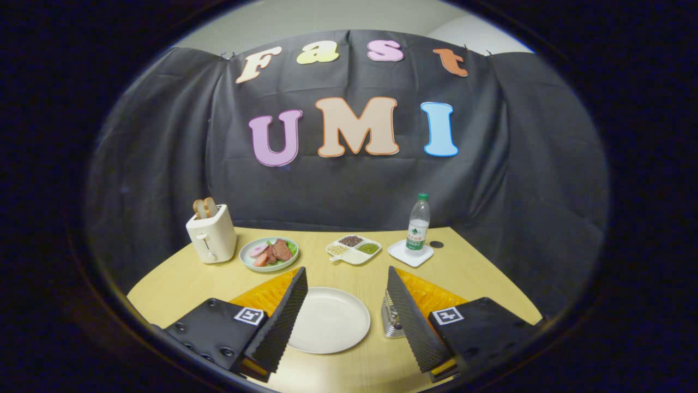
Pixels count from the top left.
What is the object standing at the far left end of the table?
It is a white toaster with slices of bread sticking out of the top.

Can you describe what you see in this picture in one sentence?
My two gripper fingers reach over a pale wooden table set with a toaster, a plate of food, a divided dish, a bottle and an empty plate, in front of a black curtain with colourful letters spelling "Fast UMI".

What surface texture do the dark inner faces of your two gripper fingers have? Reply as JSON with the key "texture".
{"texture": "ridged"}

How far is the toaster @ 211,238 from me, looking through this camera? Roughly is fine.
about 42 cm

